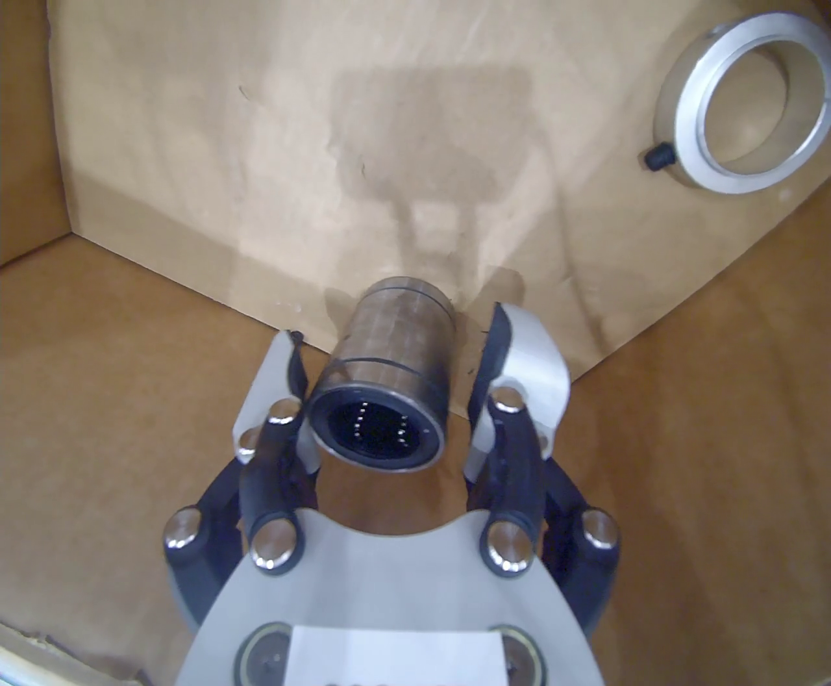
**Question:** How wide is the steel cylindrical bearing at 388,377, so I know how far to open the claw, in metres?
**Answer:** 0.04 metres

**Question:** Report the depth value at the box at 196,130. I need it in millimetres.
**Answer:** 118 millimetres

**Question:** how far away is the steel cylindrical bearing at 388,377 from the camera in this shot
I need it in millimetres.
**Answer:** 97 millimetres

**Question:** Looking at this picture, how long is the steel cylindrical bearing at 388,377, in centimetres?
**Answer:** 8 centimetres

